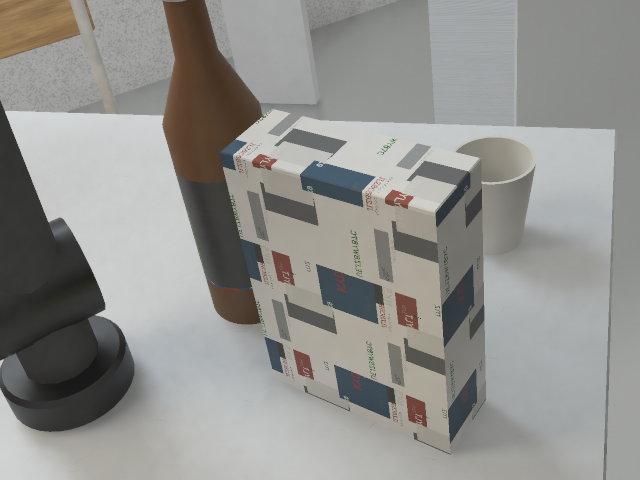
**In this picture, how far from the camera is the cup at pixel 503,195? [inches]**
~28.5 inches

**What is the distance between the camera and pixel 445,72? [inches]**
~87.4 inches

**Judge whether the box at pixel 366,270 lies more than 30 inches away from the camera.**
no

